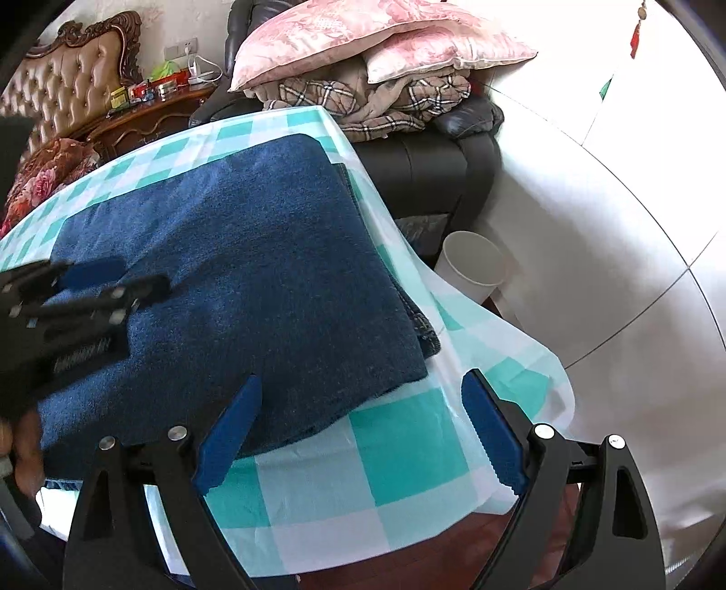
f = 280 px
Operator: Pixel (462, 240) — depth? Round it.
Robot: 87 cm.
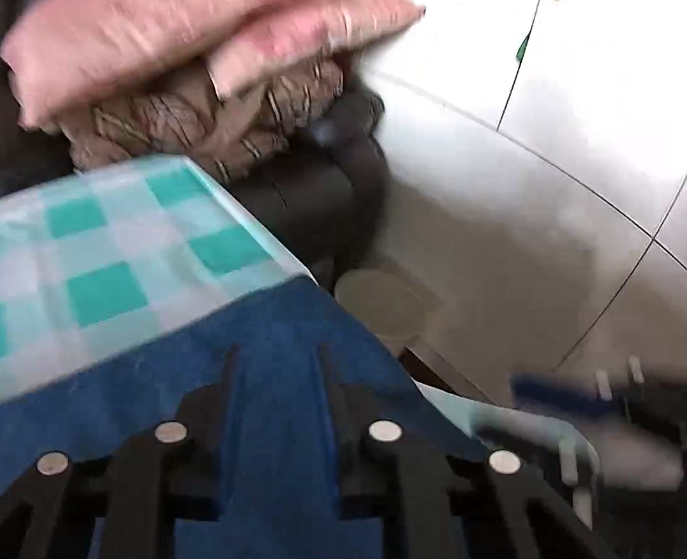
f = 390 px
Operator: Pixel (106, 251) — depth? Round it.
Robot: 28 cm.
